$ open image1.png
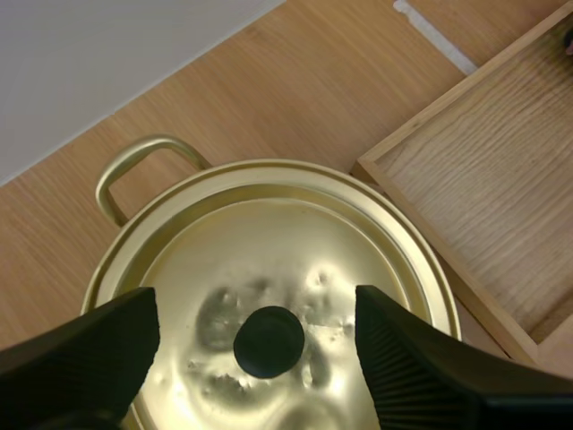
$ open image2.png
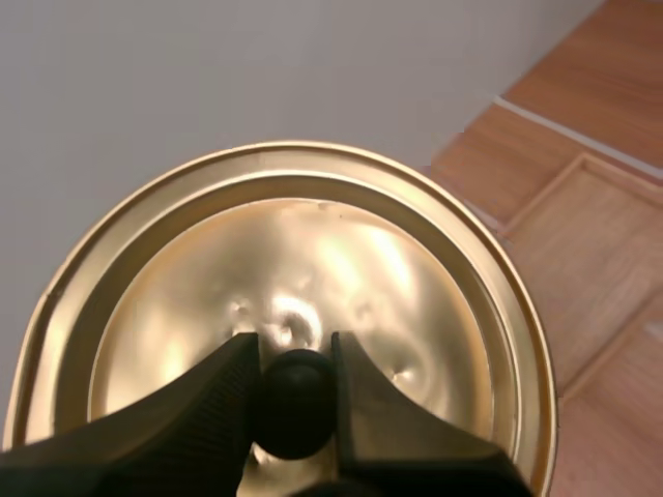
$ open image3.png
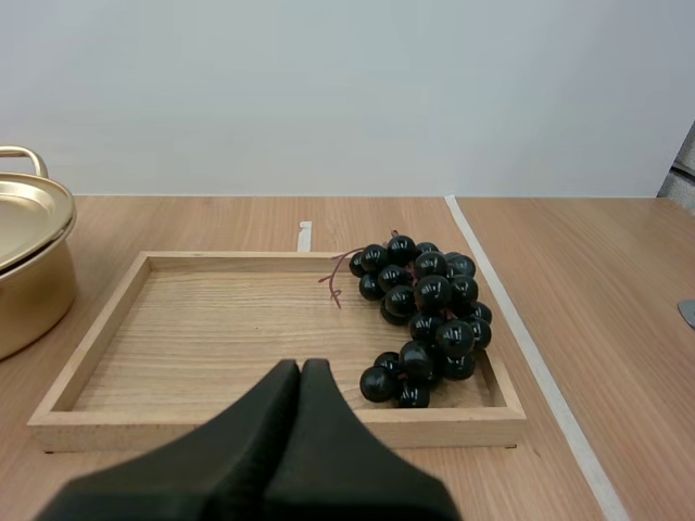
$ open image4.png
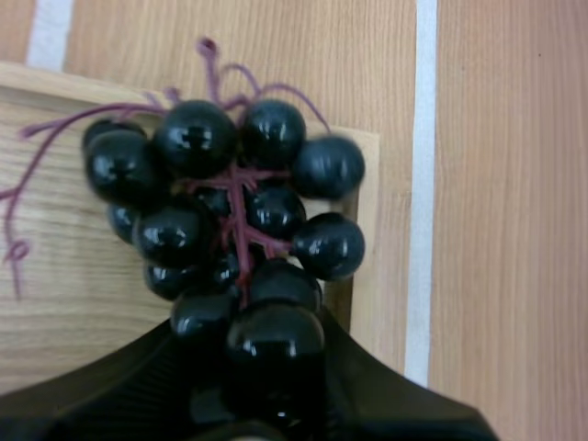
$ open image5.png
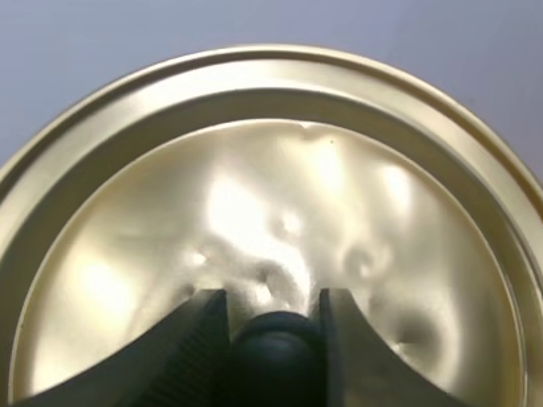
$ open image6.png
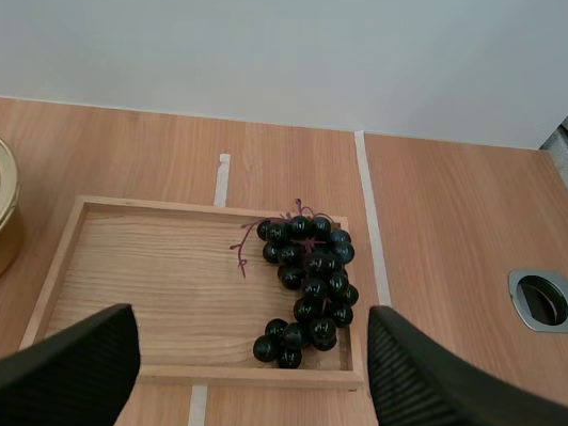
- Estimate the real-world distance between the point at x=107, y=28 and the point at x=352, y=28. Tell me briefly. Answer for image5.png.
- Best guess: 8 in.
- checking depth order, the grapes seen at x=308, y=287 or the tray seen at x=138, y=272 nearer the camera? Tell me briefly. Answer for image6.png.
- The grapes is nearer the lens.
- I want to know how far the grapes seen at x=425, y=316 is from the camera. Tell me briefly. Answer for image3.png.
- Looks like 10 in.
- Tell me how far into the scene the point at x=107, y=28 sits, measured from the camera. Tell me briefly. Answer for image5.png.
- It's roughly 15 in from the lens.
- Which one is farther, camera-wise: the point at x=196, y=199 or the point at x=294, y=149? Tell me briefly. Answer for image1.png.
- It's the point at x=294, y=149.
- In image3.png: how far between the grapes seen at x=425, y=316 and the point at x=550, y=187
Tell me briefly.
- About 13 in, straight-line.
